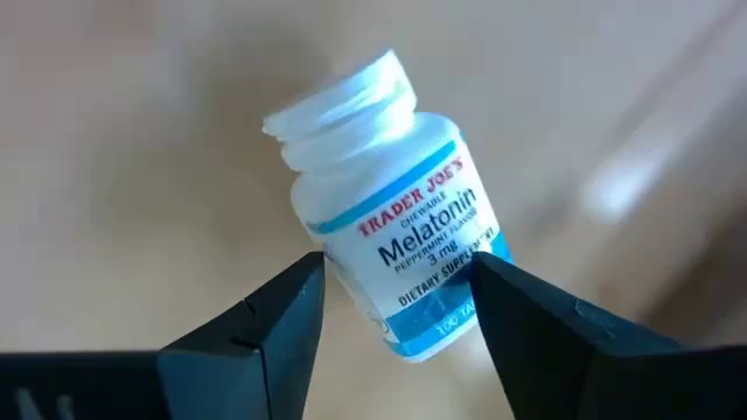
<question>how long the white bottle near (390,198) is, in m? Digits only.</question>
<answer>0.075</answer>
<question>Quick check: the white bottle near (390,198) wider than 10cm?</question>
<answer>No</answer>
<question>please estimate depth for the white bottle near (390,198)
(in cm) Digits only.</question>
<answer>9.3</answer>
